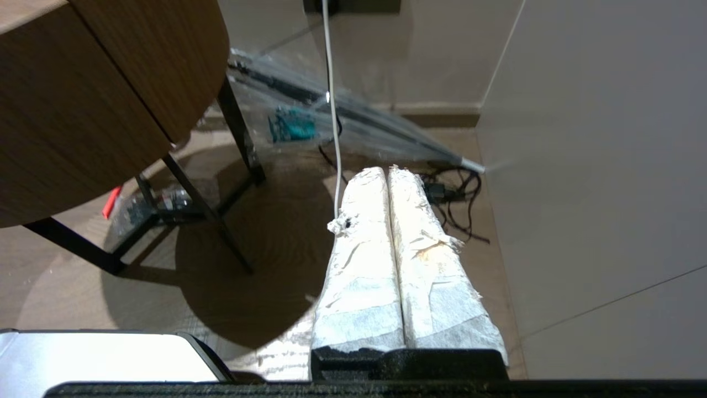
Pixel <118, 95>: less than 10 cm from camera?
nope
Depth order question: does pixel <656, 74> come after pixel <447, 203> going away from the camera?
nope
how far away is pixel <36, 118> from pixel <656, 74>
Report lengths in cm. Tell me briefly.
53.1 cm
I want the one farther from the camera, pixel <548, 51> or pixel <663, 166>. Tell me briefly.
Farther: pixel <548, 51>
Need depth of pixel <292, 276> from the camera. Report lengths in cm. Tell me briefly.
Roughly 72.1 cm from the viewpoint.
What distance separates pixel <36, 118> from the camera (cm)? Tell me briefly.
24.6 cm.
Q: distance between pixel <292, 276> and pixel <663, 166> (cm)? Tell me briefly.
About 60.0 cm, straight-line.
